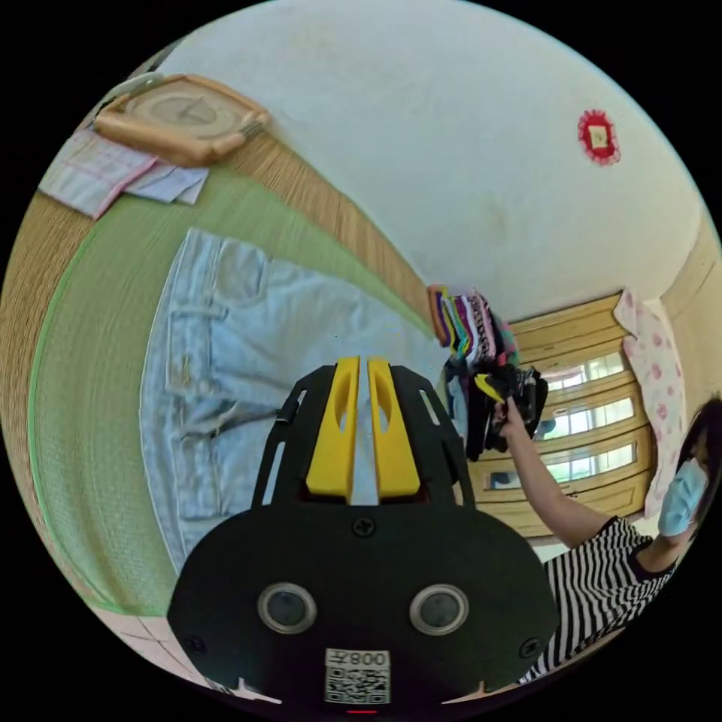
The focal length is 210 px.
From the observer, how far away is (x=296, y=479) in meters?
0.063

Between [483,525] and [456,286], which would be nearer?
[483,525]

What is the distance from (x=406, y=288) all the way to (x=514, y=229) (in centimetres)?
55.9

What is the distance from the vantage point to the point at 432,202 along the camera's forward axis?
1.908 feet

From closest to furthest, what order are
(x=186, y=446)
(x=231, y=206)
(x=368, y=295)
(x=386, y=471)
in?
1. (x=386, y=471)
2. (x=186, y=446)
3. (x=231, y=206)
4. (x=368, y=295)

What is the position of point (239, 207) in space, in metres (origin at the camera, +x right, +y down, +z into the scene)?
(-0.214, -0.269, 0.261)

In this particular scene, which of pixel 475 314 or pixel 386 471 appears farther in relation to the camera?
pixel 475 314

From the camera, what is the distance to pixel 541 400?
752 millimetres

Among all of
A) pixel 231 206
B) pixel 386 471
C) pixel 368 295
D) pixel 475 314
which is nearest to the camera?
pixel 386 471

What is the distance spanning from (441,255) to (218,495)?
1.046 meters

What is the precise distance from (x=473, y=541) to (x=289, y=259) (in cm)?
42.0

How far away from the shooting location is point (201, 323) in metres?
0.204

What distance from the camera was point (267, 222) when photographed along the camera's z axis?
308mm

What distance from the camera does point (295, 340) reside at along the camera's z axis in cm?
31.5

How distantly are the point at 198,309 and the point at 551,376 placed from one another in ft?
6.414

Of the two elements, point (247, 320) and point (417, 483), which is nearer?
point (417, 483)

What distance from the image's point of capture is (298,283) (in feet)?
1.118

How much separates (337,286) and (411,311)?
16.37 inches

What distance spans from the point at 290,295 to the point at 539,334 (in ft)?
5.969

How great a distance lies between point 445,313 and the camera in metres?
0.988

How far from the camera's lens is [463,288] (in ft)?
3.524

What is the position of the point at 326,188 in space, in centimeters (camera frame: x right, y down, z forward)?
(-11.5, -52.1, 48.5)

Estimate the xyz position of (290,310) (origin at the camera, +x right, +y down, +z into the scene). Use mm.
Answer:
(-120, -90, 319)
